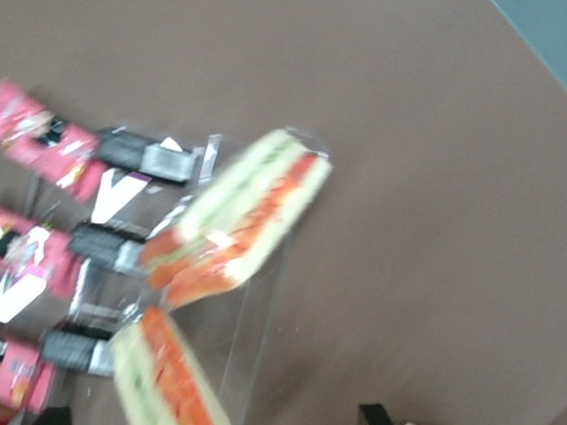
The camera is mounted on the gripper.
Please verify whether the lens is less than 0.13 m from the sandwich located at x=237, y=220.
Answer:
No
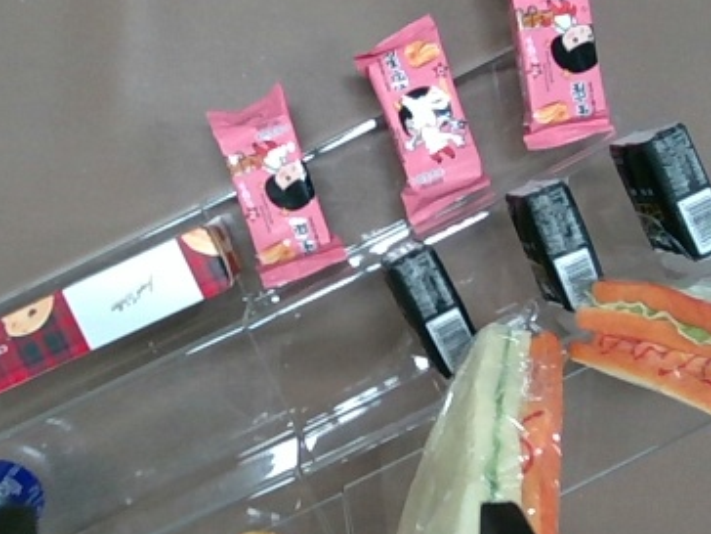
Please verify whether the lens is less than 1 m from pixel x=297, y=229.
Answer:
Yes
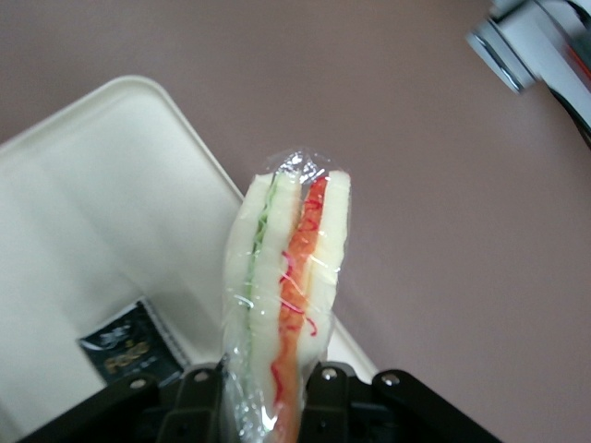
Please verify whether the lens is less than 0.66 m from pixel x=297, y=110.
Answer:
Yes
